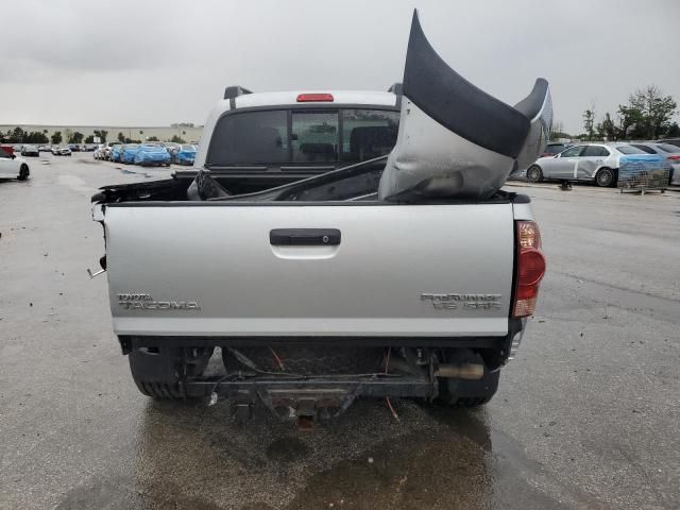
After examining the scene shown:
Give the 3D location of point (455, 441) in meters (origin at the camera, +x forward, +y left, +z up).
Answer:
(3.25, -0.74, -1.19)

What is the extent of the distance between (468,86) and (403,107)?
331 millimetres

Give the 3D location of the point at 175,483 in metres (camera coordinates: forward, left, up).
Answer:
(2.86, 0.92, -1.28)

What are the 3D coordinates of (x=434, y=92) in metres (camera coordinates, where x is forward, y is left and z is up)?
(2.26, -0.42, 0.72)

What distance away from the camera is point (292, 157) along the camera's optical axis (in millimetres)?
4766

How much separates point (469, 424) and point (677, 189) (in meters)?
21.7

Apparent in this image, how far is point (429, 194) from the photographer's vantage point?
2566mm

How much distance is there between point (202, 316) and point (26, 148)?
85162 millimetres

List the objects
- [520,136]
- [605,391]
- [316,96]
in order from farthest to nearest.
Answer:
[316,96] → [605,391] → [520,136]

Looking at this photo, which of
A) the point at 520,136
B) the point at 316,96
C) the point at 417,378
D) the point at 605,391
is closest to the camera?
the point at 520,136

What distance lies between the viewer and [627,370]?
4.25 m

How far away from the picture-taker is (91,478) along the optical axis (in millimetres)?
2912

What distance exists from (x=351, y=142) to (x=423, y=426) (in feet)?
8.64

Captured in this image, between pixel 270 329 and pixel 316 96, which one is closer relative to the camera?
pixel 270 329

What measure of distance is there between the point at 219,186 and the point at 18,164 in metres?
25.6

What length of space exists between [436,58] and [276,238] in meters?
1.12

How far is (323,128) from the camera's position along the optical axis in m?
4.82

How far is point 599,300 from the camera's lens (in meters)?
6.08

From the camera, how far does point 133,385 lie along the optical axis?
405 cm

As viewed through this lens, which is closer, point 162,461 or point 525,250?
point 525,250

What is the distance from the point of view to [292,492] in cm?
277

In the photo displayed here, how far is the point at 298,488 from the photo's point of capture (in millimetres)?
2811

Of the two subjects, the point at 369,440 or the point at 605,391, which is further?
the point at 605,391
